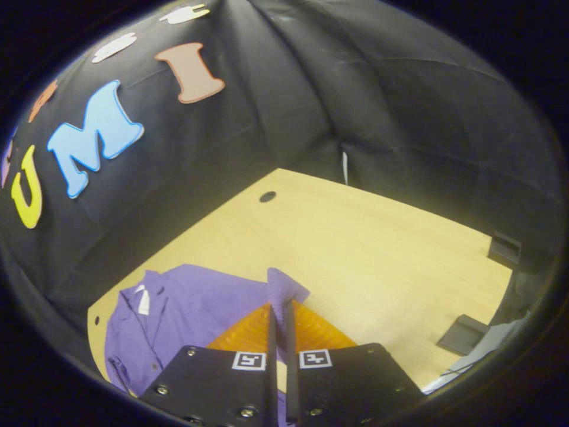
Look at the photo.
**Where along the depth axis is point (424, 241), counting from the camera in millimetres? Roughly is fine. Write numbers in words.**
two hundred forty-two millimetres

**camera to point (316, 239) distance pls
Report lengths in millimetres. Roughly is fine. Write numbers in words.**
three hundred forty millimetres

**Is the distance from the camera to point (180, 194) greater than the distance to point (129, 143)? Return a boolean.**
true

